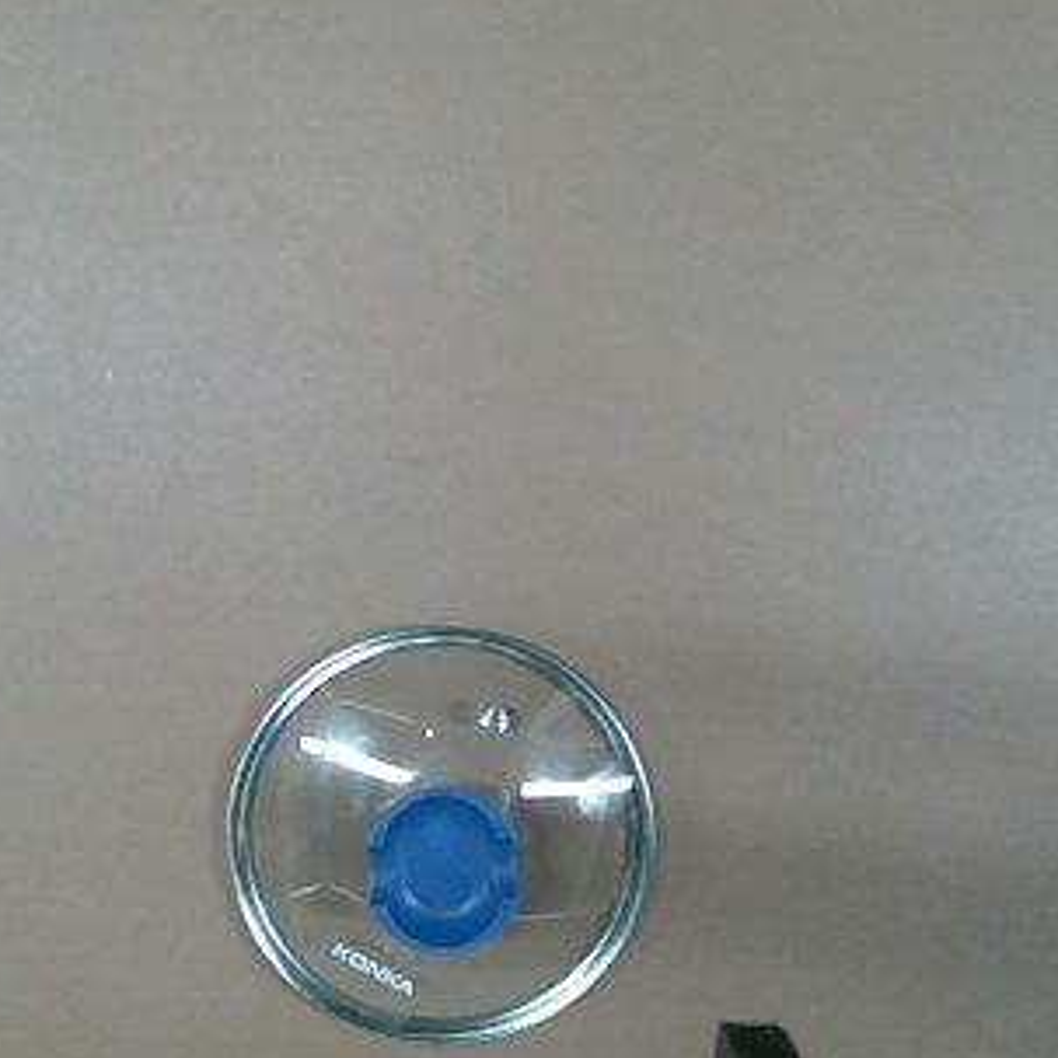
- the blue knob seen at (441, 850) depth estimate: 50.1 cm.
- the blue knob seen at (441, 850) width, estimated: 5.3 cm.
